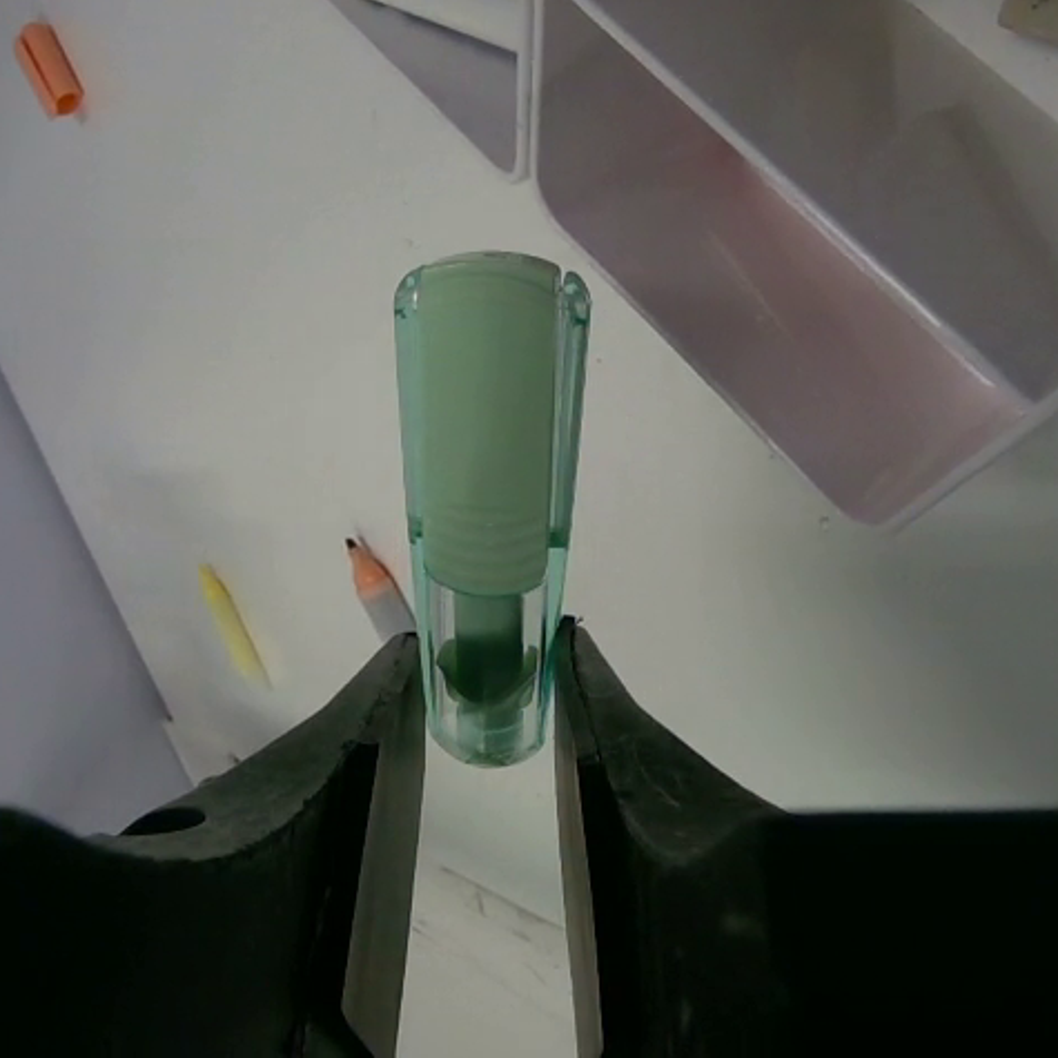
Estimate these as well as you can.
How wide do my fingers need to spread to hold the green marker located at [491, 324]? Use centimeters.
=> 2.5 centimeters
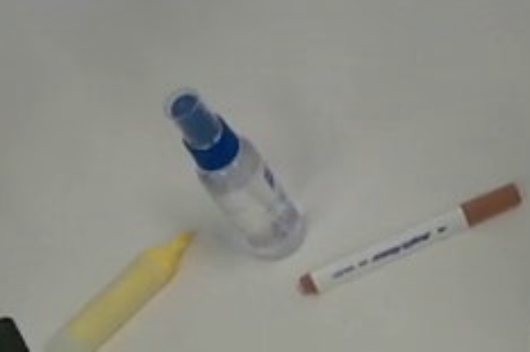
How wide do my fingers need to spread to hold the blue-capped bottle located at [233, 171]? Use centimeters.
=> 3.0 centimeters
